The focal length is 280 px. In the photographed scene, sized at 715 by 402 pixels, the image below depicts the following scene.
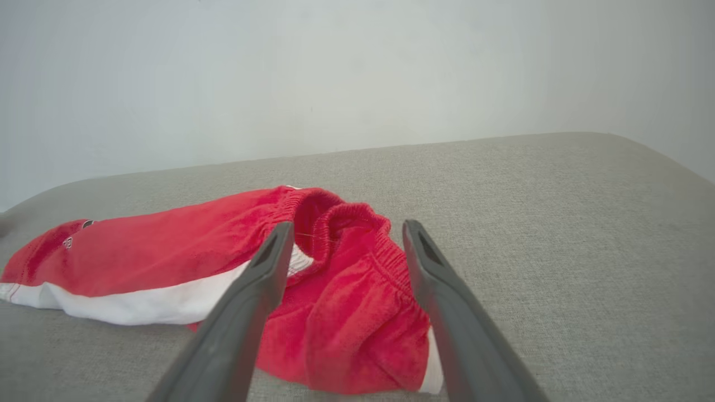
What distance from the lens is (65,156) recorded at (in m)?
0.64

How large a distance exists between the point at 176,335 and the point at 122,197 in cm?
27.0

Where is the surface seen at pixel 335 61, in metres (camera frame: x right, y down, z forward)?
(-0.042, -0.284, 0.475)

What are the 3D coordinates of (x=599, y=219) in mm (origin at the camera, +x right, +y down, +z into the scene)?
(192, -4, 216)

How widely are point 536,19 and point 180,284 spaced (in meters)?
0.57

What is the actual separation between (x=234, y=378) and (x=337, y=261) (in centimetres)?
11.4

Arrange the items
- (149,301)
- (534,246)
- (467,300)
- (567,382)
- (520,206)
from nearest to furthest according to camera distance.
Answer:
(467,300) < (567,382) < (149,301) < (534,246) < (520,206)

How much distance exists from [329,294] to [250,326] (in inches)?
2.89

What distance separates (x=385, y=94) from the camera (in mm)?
496

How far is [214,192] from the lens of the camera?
32.5 centimetres

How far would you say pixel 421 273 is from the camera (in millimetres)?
85

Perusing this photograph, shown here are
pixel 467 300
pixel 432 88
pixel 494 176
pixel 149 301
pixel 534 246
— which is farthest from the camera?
pixel 432 88

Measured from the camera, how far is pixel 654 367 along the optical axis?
0.13m

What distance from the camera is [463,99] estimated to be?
1.593ft

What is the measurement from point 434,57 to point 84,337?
0.56m

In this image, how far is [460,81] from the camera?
0.47 m

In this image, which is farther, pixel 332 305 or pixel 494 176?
pixel 494 176

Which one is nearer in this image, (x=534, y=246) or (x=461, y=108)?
(x=534, y=246)

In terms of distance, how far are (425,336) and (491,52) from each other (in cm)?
49.2

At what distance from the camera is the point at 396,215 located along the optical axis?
9.64 inches

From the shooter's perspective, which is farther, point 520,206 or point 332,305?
point 520,206

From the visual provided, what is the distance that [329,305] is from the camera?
0.14 metres

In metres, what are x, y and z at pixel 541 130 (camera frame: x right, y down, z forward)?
(0.333, -0.172, 0.498)
